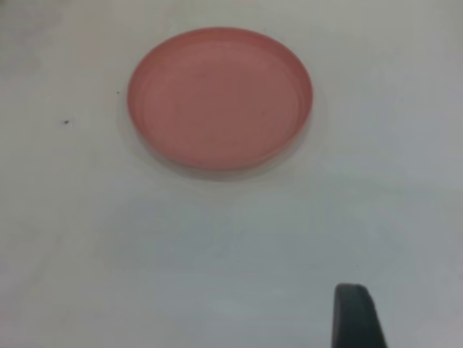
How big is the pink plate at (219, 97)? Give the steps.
Physical size ≈ 20.6 cm
Edge pixels: (127, 98), (312, 98)
Apparent size = 312 - 127 = 185 px
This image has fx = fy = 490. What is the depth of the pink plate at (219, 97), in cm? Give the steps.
Depth = focal length * physical size / apparent size = 490 * 20.6 / 185 = 54.6 cm
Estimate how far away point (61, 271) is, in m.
0.454
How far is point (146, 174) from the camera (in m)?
0.515
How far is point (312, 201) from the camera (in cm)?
50.1
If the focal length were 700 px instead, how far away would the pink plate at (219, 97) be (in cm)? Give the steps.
Depth = focal length * physical size / apparent size = 700 * 20.6 / 185 = 77.9 cm
